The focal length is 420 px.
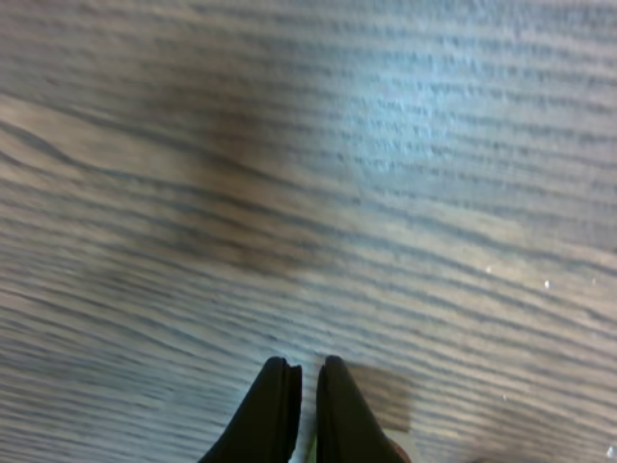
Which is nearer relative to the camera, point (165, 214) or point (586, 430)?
point (165, 214)

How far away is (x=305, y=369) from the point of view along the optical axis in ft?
0.422

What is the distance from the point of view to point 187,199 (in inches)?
4.62

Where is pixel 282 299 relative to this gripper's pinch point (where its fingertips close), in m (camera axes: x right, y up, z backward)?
(-0.004, 0.014, -0.029)

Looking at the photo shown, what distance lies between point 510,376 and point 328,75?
0.353 ft

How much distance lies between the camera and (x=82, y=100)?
0.111m

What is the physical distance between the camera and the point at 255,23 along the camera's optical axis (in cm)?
11.1

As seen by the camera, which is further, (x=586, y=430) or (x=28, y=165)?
(x=586, y=430)

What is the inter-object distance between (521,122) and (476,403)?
87 mm

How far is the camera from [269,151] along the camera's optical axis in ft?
0.381

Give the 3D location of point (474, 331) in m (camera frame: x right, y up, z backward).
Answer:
(0.051, -0.031, -0.129)

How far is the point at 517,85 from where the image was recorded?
0.383 ft

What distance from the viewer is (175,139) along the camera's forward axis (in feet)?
0.375

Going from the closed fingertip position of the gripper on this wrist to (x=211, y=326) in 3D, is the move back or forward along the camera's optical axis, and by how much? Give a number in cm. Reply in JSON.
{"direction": "forward", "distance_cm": 2.9}

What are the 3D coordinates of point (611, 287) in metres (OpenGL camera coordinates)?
(0.092, -0.017, -0.129)

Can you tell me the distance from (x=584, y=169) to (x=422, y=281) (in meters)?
0.056

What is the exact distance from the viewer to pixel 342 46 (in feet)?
0.370

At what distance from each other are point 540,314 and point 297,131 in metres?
0.092

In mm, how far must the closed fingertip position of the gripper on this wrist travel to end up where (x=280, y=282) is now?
34

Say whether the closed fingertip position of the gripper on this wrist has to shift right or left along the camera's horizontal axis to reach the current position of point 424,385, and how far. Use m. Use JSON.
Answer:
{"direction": "right", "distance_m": 0.041}

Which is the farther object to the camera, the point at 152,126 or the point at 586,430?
the point at 586,430

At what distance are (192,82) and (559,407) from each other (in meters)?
0.151

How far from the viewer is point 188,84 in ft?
0.367

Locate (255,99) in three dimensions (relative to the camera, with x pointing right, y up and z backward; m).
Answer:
(-0.015, 0.036, -0.114)
